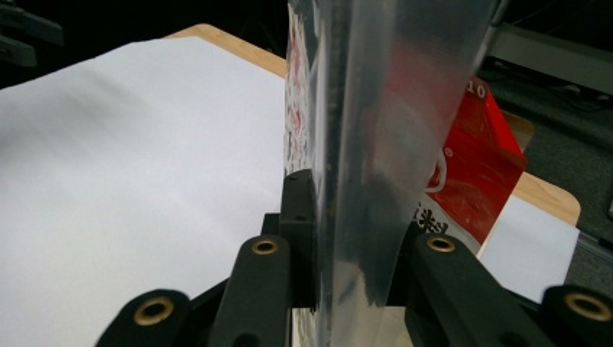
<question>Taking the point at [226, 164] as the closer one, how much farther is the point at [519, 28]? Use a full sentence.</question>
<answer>The point at [519, 28] sits deeper in the scene than the point at [226, 164], by 0.99 m.</answer>
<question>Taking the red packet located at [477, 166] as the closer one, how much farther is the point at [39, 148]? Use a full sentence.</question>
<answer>The point at [39, 148] sits deeper in the scene than the red packet located at [477, 166], by 0.25 m.</answer>
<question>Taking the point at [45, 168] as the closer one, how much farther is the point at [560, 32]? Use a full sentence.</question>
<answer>The point at [560, 32] sits deeper in the scene than the point at [45, 168], by 1.02 m.</answer>
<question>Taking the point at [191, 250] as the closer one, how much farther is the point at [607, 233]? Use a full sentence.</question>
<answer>The point at [607, 233] sits deeper in the scene than the point at [191, 250], by 0.81 m.</answer>
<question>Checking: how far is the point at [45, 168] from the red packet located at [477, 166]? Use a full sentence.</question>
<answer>distance from the point at [45, 168] to the red packet located at [477, 166] is roughly 0.48 m</answer>
